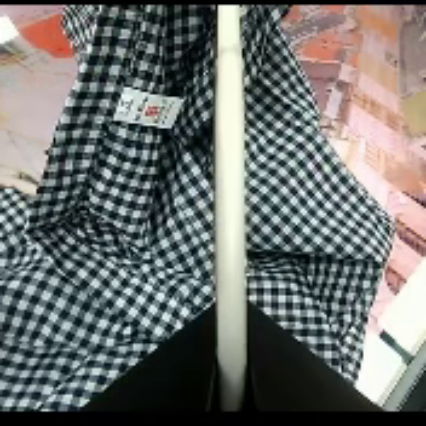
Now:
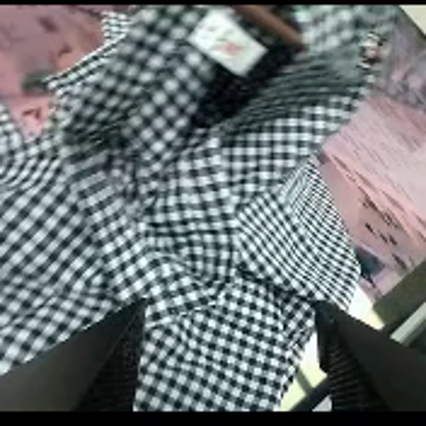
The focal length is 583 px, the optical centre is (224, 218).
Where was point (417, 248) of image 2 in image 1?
out of view
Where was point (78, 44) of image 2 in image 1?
hidden
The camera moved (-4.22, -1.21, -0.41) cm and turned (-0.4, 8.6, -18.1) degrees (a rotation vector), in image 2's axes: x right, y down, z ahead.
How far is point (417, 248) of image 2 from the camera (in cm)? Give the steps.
Match in image 1: out of view, so can't triangulate
Depth ≈ 65.4 cm
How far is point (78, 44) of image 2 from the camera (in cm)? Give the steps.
Match in image 1: hidden, so can't triangulate
Depth ≈ 55.7 cm
